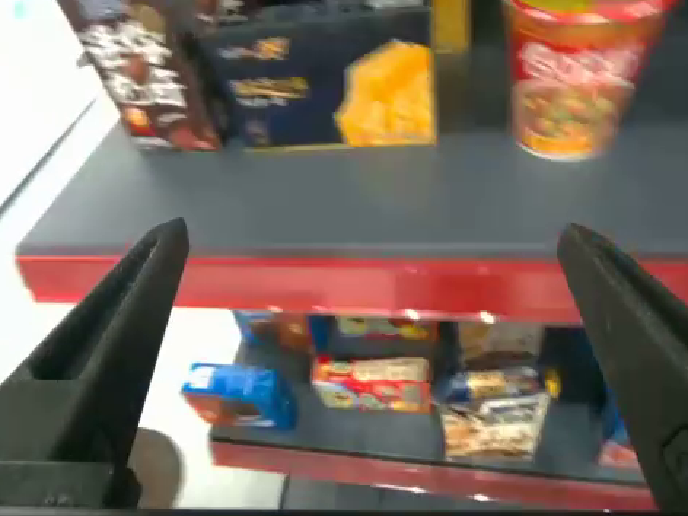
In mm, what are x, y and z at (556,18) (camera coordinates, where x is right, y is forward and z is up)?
(115, 262, 130)

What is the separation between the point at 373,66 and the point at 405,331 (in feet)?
1.358

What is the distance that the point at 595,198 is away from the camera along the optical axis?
312mm

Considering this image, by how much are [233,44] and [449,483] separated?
546mm

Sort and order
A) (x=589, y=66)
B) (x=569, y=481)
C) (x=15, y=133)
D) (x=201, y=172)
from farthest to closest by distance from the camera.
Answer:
(x=15, y=133), (x=569, y=481), (x=201, y=172), (x=589, y=66)

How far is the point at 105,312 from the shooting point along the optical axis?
0.091 meters

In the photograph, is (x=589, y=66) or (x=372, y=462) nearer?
(x=589, y=66)

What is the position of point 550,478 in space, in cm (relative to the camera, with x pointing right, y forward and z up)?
(24.4, 56.4, -26.1)

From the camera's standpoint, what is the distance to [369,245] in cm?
31.2

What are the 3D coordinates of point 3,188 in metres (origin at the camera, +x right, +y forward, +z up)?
(-1.196, 1.643, 0.243)

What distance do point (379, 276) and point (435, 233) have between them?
0.152ft

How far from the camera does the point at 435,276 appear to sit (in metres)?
0.295

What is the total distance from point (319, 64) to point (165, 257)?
0.866 feet

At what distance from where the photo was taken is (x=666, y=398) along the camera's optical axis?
0.082m

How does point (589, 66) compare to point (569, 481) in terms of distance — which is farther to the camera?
point (569, 481)

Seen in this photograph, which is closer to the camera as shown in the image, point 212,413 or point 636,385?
point 636,385

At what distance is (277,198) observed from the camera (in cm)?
35.8

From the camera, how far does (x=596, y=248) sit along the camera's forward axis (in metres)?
0.109

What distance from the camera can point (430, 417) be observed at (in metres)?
0.621

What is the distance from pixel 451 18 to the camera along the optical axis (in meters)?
0.435

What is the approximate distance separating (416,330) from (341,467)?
8.11 inches

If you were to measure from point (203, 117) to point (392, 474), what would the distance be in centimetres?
48.5

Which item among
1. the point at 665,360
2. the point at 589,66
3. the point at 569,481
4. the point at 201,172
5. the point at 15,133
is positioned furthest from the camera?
the point at 15,133
